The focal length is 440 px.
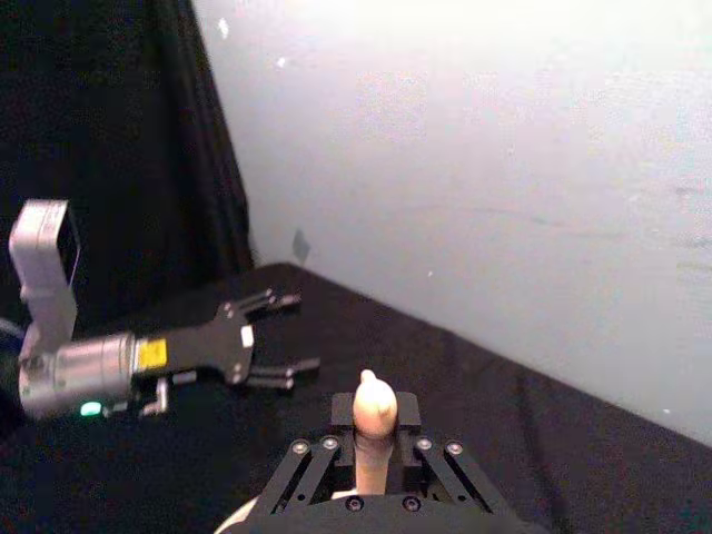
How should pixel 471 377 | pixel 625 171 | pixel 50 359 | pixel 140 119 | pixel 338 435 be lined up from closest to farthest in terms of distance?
pixel 338 435
pixel 50 359
pixel 625 171
pixel 471 377
pixel 140 119

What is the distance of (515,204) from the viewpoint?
44.7 centimetres

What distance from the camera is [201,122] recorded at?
891 millimetres

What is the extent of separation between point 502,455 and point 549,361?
0.139 meters

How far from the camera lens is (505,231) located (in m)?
0.468

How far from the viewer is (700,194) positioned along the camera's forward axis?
32.1 centimetres

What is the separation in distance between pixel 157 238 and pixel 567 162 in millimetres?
811

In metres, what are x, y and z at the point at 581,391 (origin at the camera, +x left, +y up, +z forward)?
(-0.234, -0.127, 0.447)

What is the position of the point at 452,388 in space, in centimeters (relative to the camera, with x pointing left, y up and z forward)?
(-10.7, -13.2, 47.5)

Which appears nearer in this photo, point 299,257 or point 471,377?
point 471,377

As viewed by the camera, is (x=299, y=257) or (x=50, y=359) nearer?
(x=50, y=359)

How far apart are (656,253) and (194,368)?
1.279 feet

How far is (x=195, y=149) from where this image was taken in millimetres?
901

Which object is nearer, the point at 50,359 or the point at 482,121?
the point at 50,359

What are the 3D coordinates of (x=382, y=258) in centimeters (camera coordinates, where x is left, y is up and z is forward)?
(-4.3, 1.3, 65.8)

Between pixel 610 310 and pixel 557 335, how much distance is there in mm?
66

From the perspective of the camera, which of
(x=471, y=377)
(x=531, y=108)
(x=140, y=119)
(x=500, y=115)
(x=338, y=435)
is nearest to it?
(x=338, y=435)

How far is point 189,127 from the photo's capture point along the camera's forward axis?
88.8 cm

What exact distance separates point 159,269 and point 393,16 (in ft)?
2.330

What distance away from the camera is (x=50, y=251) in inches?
9.73

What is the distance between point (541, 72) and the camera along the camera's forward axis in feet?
1.256

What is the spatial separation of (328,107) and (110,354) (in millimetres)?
448

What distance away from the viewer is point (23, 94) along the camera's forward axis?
0.741 meters
